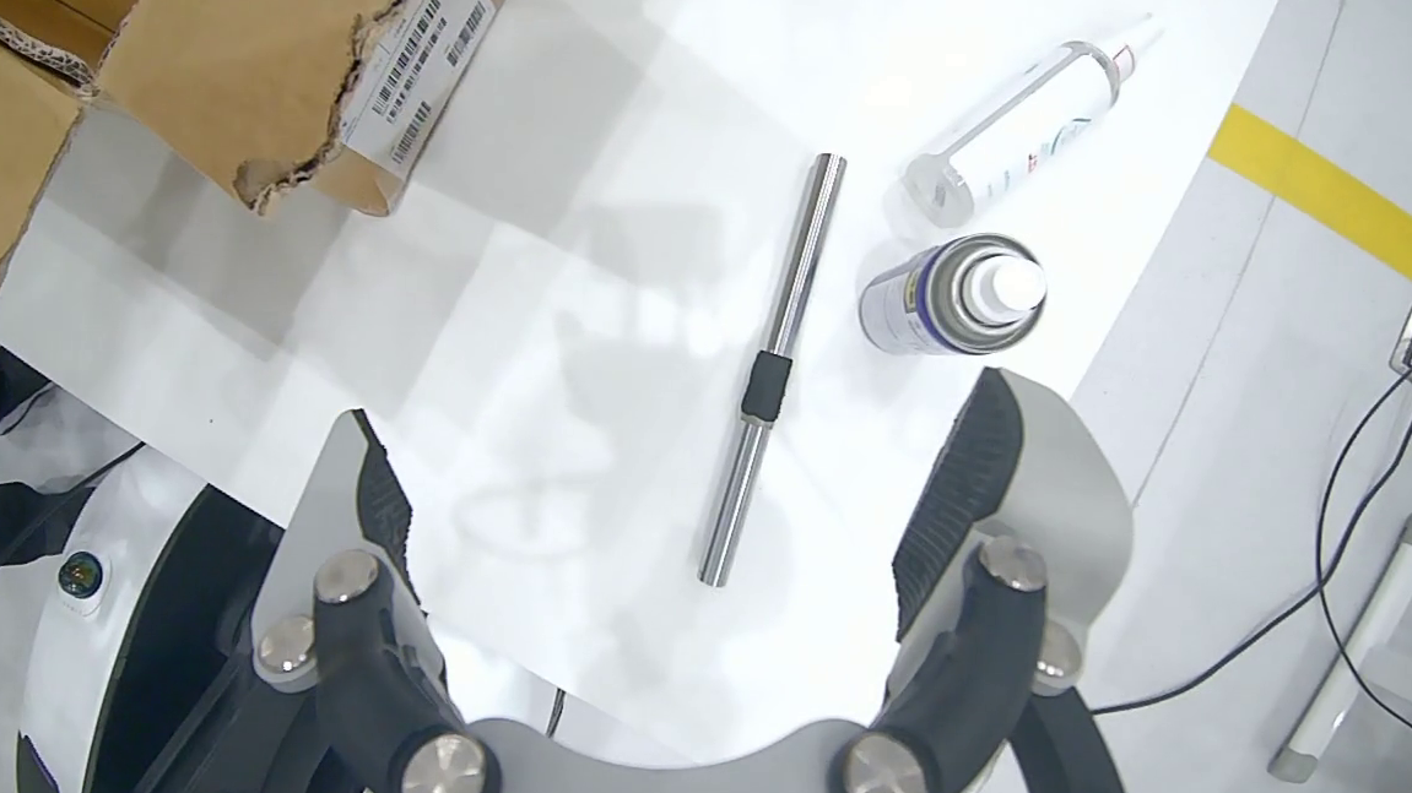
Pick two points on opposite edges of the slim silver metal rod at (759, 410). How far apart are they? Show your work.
Real span ~ 23.1 cm
Opposite edges: (710, 584), (833, 154)
Apparent span = sqrt((833 - 710)**2 + (584 - 154)**2) = 447 px
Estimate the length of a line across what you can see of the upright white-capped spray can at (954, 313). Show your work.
Real span ~ 4.2 cm
Opposite edges: (945, 242), (959, 353)
Apparent span = sqrt((959 - 945)**2 + (353 - 242)**2) = 112 px
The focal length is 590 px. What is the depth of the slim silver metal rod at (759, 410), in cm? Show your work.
Depth = focal length * real span / apparent span = 590 * 23.1 / 447 = 30.5 cm
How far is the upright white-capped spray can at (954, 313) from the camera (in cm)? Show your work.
Depth = focal length * real span / apparent span = 590 * 4.2 / 112 = 22.1 cm
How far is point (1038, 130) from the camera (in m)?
0.26
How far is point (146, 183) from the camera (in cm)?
32.2
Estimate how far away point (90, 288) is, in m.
0.33
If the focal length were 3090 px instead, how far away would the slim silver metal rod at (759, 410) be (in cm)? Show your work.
Depth = focal length * real span / apparent span = 3090 * 23.1 / 447 = 159.7 cm
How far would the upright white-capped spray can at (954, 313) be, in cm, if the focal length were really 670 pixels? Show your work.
Depth = focal length * real span / apparent span = 670 * 4.2 / 112 = 25.1 cm
